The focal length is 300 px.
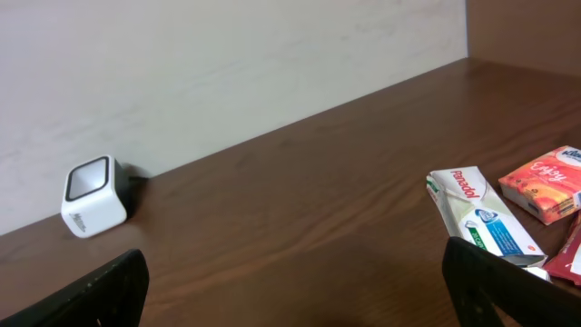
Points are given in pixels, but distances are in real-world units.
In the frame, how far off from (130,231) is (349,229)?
0.348m

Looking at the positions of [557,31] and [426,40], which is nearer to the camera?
[557,31]

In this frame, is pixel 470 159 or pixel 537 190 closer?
pixel 537 190

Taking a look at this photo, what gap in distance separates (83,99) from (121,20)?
0.151 metres

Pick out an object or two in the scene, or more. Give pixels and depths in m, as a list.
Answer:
- pale wall (227, 64): 0.556 m

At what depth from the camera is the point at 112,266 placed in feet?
0.265

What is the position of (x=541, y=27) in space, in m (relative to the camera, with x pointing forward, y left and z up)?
(0.509, -0.442, 0.235)

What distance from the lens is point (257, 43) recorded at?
0.554 meters

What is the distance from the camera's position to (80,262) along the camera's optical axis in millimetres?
431

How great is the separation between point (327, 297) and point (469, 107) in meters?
0.410

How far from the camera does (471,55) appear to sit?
0.671 m

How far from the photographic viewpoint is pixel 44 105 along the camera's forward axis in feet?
1.641

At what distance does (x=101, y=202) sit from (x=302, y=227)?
12.45 inches

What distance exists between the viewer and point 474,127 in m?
0.440

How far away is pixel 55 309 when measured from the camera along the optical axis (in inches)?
2.44

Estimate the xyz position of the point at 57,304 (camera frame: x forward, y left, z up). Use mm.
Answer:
(63, 50, -31)

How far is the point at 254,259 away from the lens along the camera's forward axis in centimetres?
34.1

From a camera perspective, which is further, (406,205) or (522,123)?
(522,123)
